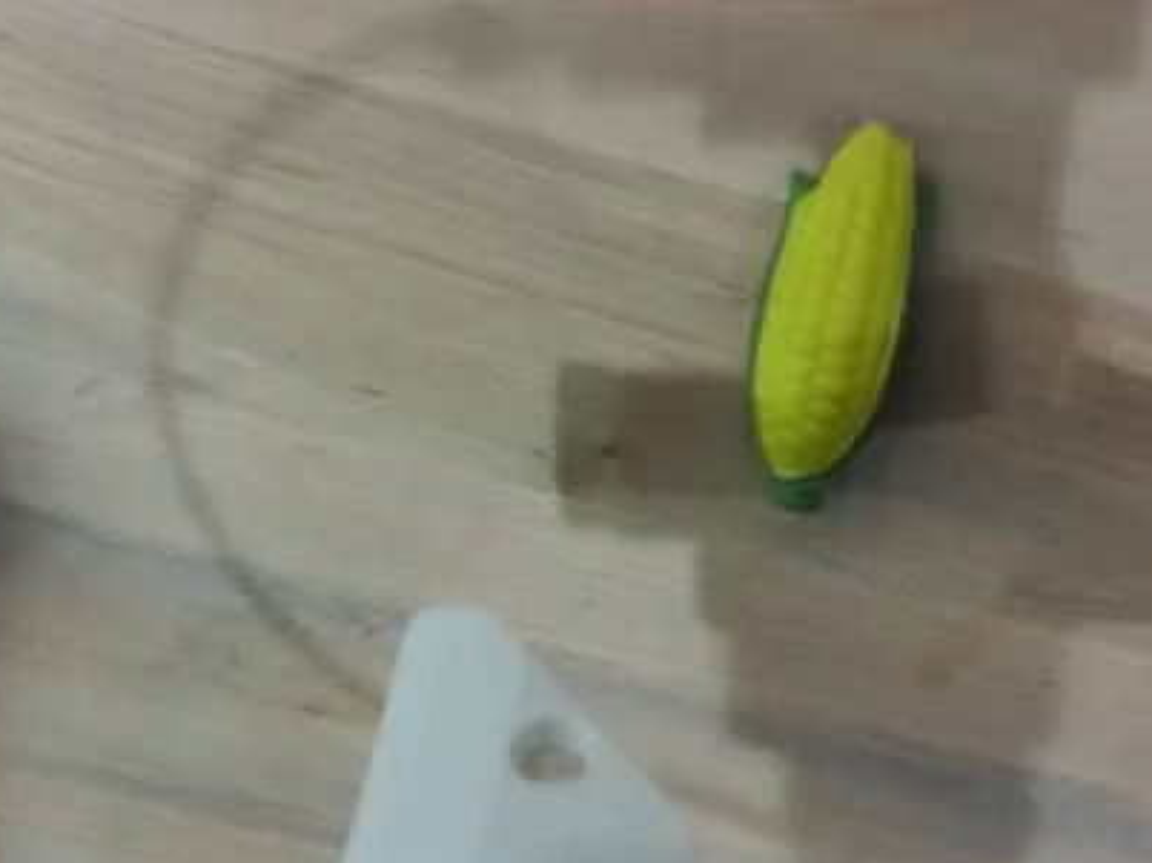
Actual length of the corn cob at [835, 299], please.
My estimate is 9.5cm.

how far away is the corn cob at [835, 299] from the camera in this shot
About 23.7cm.

Give your best guess for how wide the corn cob at [835, 299] is.
The corn cob at [835, 299]: about 3.4cm.

